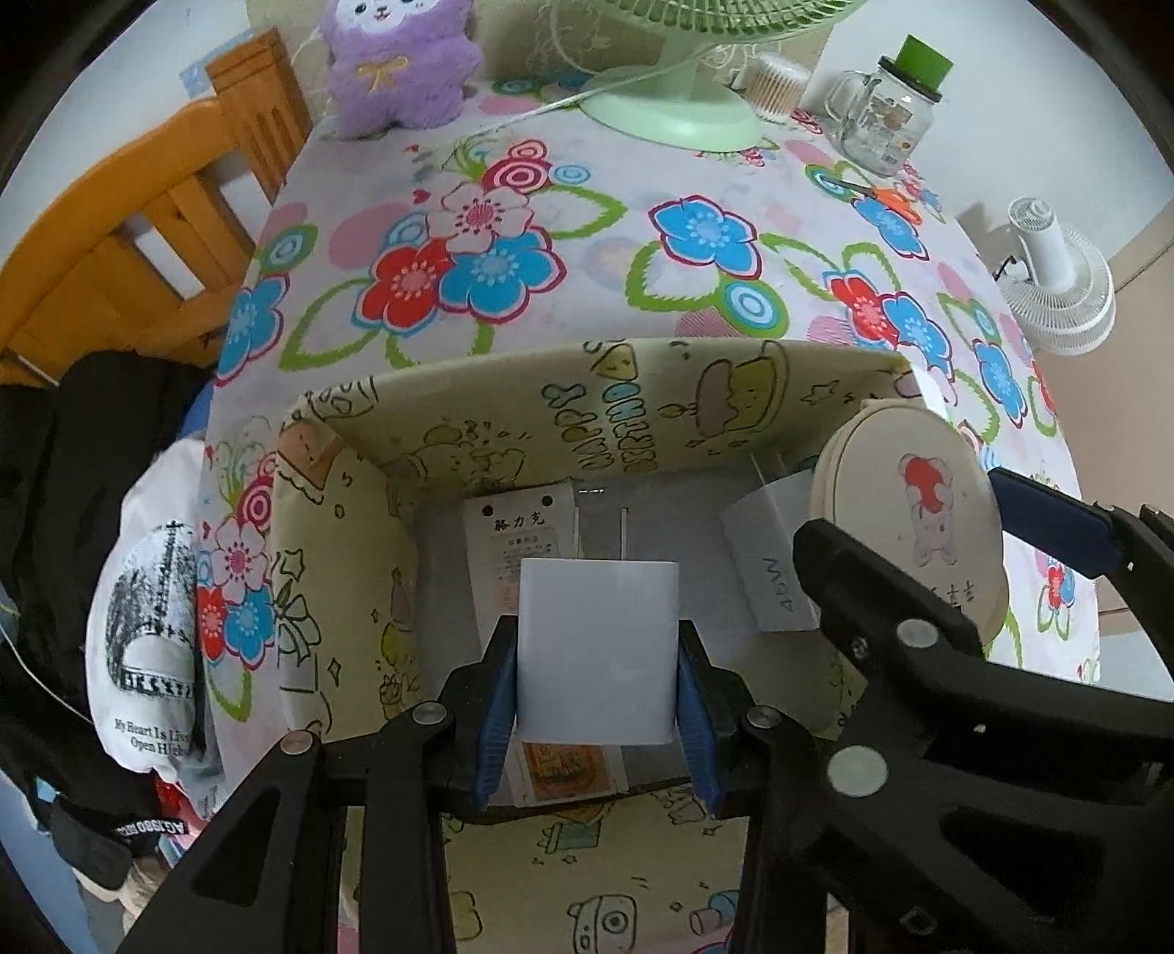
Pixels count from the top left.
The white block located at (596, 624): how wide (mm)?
Approx. 37 millimetres

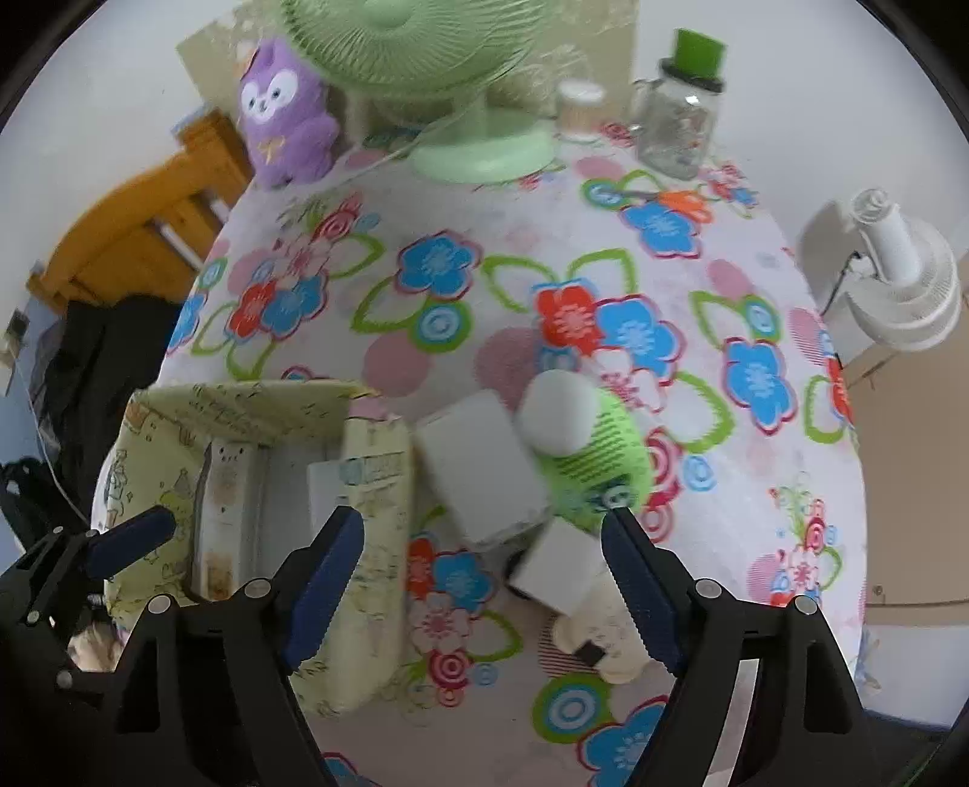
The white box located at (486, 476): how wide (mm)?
Approx. 57 millimetres

